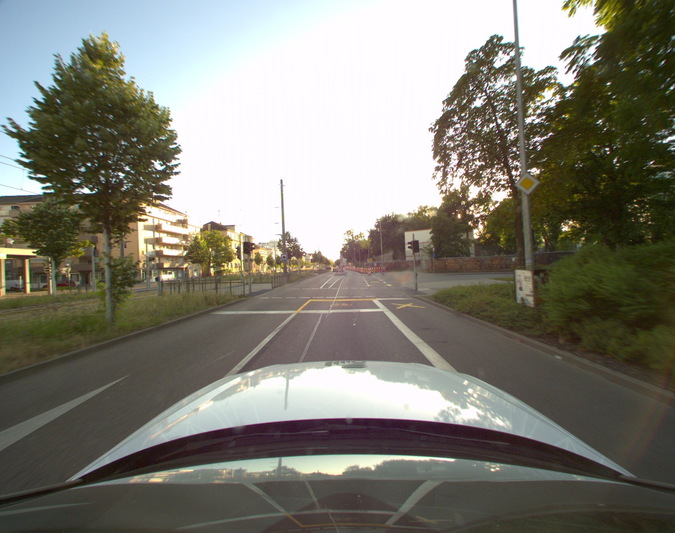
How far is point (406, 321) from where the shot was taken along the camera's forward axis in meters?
6.82

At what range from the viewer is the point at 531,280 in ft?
19.4

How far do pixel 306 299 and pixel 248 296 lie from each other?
3424 millimetres

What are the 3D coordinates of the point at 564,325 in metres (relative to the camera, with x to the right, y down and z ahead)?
(4.12, 1.11, 4.69)

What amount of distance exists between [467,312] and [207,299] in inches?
398

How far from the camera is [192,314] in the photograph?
795 cm

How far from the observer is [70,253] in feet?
57.4

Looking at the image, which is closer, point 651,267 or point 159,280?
point 651,267

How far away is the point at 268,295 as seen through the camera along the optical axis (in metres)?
14.0

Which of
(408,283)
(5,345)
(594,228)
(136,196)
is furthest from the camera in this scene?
(408,283)

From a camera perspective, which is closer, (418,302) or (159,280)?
(418,302)

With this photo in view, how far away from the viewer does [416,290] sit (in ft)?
49.2

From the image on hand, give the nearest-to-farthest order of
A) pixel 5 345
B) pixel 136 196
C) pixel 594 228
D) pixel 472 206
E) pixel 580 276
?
pixel 580 276 < pixel 5 345 < pixel 136 196 < pixel 594 228 < pixel 472 206

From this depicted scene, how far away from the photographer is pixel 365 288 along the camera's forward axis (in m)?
17.6

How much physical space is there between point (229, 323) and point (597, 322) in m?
7.86

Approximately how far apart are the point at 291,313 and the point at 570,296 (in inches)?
279

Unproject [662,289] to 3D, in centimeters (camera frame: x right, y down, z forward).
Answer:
(400, 31, 316)

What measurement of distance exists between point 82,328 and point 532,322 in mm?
10054

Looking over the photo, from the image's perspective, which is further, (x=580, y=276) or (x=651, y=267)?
(x=651, y=267)

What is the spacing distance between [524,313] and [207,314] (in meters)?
9.13

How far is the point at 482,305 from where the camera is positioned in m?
6.97

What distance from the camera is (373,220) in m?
78.3

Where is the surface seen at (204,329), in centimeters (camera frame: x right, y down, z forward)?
(-348, 160, 636)
